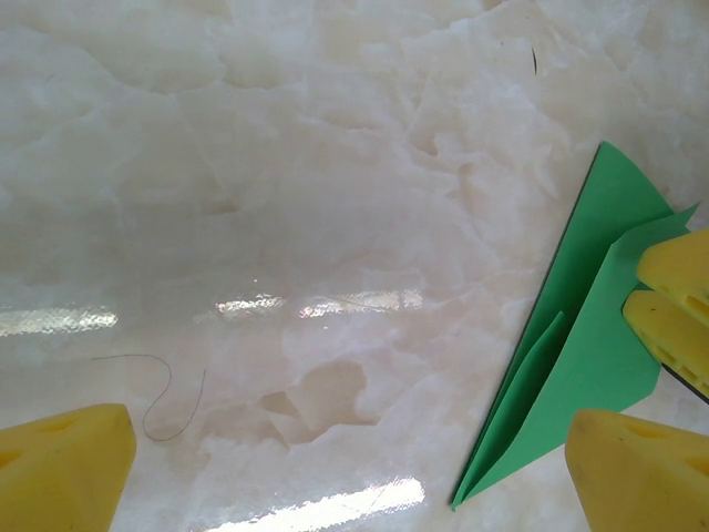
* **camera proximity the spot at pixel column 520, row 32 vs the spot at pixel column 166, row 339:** The spot at pixel column 166, row 339
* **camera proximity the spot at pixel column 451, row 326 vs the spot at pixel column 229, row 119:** The spot at pixel column 229, row 119
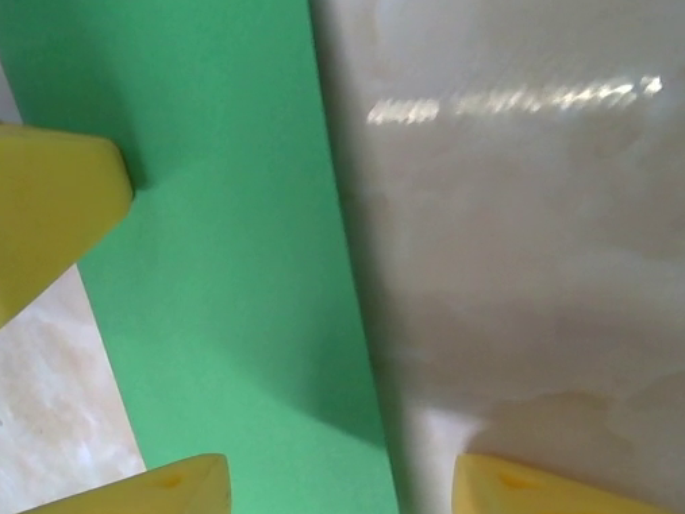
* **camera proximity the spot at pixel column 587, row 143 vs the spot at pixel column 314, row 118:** The spot at pixel column 587, row 143
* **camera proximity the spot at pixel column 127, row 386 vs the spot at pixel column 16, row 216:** The spot at pixel column 16, row 216
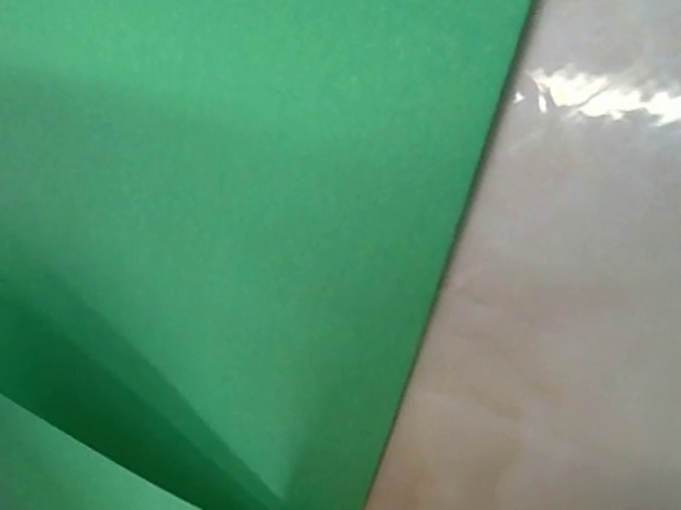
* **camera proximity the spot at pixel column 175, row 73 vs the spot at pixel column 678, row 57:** The spot at pixel column 678, row 57
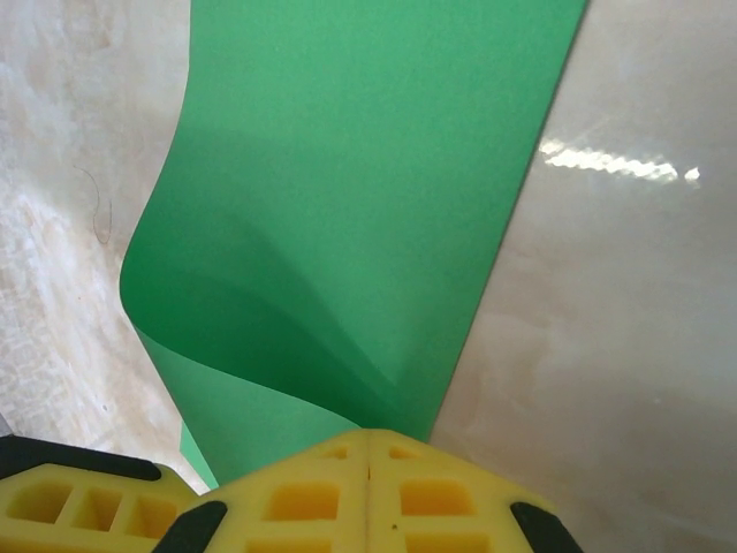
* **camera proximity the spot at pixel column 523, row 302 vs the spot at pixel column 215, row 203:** The spot at pixel column 523, row 302
